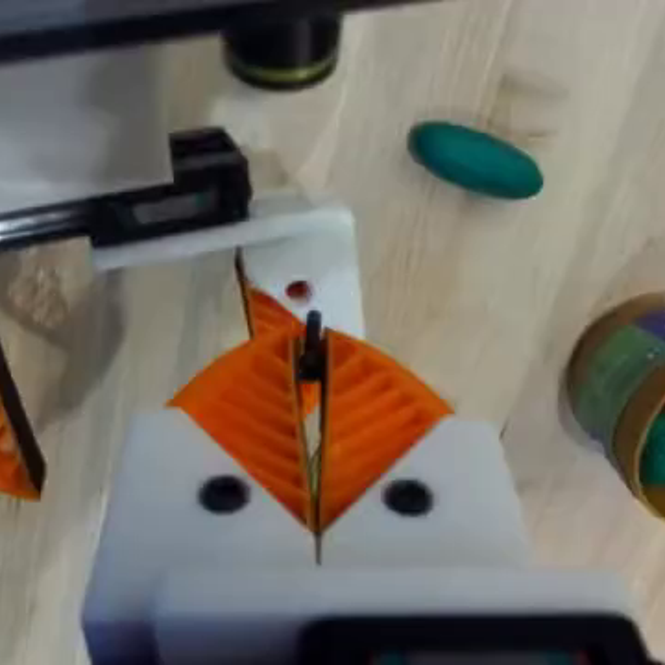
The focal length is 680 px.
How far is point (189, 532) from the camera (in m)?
0.131
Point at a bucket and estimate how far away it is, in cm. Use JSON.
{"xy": [623, 377], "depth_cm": 43.5}
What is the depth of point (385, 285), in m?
0.444
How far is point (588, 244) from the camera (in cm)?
46.4
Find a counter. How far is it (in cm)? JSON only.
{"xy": [525, 278], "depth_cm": 46.4}
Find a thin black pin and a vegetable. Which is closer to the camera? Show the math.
Thin black pin: at (311, 333), depth ≈ 19.0 cm
Vegetable: at (477, 157), depth ≈ 39.6 cm
Comparison: 19.0 < 39.6
Closer: thin black pin
